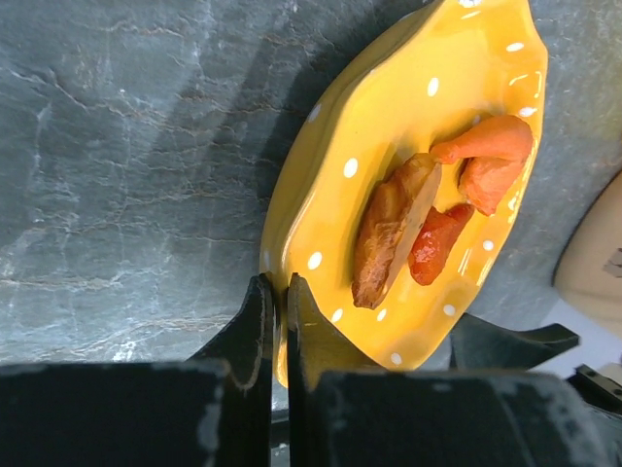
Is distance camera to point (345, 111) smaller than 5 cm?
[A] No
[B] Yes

[A]

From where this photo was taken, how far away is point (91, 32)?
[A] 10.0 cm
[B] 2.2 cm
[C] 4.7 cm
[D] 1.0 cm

[A]

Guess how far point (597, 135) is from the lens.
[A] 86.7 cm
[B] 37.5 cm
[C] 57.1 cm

[B]

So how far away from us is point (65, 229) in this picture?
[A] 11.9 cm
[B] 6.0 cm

[A]

